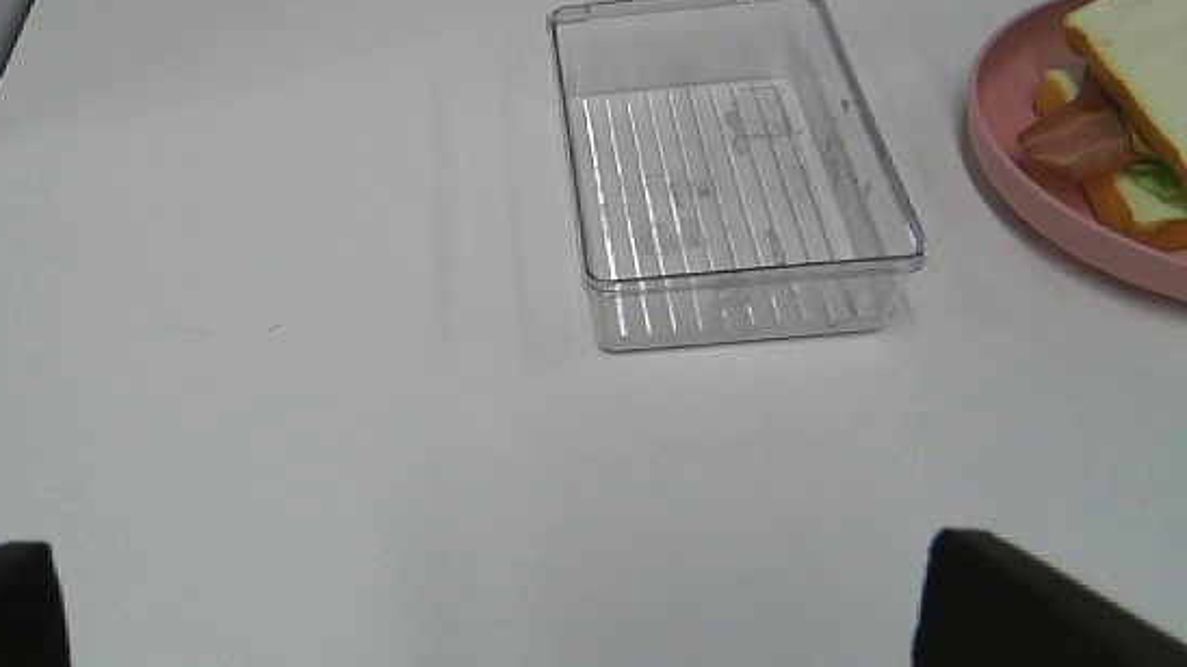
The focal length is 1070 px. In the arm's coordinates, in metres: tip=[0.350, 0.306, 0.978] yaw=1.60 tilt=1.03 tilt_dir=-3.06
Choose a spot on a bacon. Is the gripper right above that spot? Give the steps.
Bacon: at (1084, 139)
Where the gripper would land: below the image
Offset right in the image ≈ 0.246 m
Offset up in the image ≈ 0.302 m
Image right, in the arm's axes = (cos(yaw), sin(yaw)) = (cos(1.60), sin(1.60)) = (-0.029, 1.000)
Image up, in the arm's axes = (-sin(yaw), cos(yaw)) = (-1.000, -0.029)
Move = offset right × image right + offset up × image up = 0.246 × (-0.029, 1.000) + 0.302 × (-1.000, -0.029) = (-0.309, 0.237) m
Target = tip + move = (0.350, 0.306) + (-0.309, 0.237) = (0.041, 0.543) m
Length of the move = √((-0.309)² + 0.237²) = 0.389 m
Lined up (within 0.02 m)? 0.389 ≥ 0.02, so no
